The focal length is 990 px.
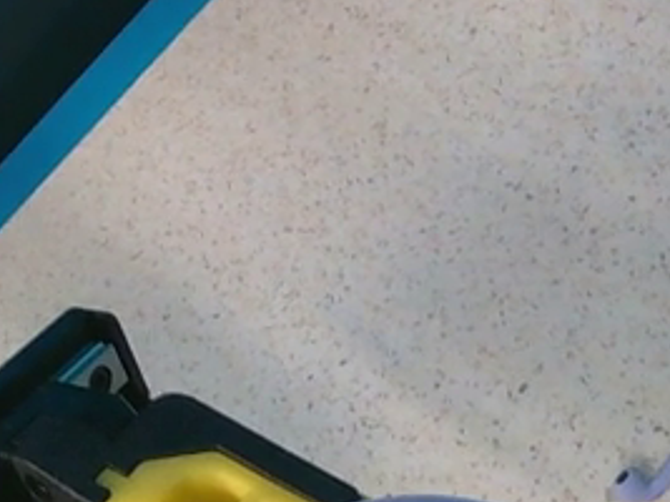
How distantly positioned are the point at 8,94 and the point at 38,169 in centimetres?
6.7

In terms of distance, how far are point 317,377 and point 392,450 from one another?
0.203 ft

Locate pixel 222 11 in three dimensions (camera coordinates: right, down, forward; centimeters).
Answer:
(-8.1, -17.0, 70.9)

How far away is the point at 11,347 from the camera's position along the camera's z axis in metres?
0.61

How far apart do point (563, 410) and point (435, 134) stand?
0.19 meters

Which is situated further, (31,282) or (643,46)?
(31,282)

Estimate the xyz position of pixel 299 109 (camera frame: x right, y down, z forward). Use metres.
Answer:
(-0.022, -0.087, 0.614)

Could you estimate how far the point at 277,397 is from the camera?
0.50 meters

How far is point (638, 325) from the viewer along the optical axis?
438 millimetres

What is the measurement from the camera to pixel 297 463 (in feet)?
0.49

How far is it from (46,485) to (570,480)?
1.015ft

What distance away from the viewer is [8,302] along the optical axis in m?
0.64

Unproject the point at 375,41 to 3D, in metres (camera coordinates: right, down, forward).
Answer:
(0.024, -0.129, 0.617)

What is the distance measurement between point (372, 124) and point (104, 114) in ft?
0.77

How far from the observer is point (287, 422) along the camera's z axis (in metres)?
0.49

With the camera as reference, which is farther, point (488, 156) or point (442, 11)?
point (442, 11)

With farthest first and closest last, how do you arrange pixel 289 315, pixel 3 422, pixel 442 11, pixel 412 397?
pixel 442 11 > pixel 289 315 > pixel 412 397 > pixel 3 422

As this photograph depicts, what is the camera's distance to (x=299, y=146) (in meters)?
0.60

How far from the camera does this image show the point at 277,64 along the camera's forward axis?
0.65m

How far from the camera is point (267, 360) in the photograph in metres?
0.52

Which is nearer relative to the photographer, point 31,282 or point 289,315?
point 289,315

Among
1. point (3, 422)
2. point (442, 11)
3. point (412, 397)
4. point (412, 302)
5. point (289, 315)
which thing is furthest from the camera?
point (442, 11)

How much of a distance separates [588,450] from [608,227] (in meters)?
0.11
